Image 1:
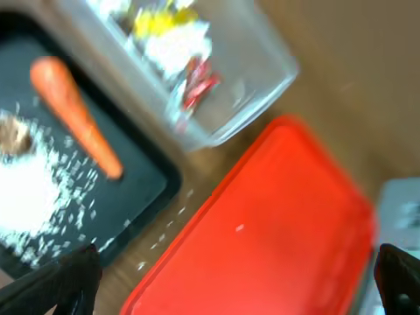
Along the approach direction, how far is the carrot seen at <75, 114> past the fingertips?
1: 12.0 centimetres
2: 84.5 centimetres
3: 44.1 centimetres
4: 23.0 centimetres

4

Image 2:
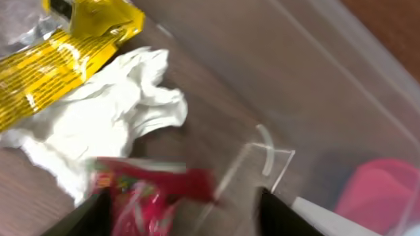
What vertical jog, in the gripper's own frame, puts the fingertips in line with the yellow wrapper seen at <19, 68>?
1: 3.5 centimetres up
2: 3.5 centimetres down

1

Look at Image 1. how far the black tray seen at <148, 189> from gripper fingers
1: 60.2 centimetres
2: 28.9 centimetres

2

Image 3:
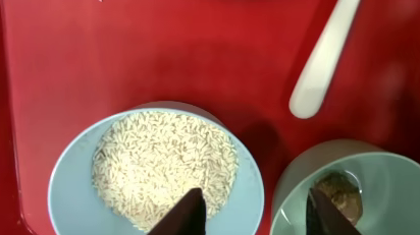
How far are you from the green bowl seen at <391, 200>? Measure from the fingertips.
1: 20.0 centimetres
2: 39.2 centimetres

1

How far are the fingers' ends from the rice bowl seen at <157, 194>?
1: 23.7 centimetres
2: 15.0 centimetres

2

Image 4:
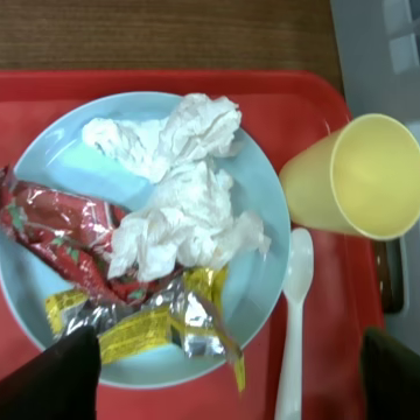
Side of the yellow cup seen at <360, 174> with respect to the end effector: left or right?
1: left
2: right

2

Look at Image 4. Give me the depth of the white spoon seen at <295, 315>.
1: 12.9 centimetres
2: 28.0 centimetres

2

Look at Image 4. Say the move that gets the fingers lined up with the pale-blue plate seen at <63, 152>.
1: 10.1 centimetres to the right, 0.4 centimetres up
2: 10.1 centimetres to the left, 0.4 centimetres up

2

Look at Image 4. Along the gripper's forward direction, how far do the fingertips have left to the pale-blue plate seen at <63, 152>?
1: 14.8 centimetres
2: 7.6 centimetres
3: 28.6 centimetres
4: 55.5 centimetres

1

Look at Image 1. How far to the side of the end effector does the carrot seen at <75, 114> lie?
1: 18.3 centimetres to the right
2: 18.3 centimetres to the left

2

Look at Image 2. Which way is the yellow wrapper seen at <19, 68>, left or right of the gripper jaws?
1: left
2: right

1

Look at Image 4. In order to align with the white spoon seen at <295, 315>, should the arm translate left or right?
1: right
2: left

1

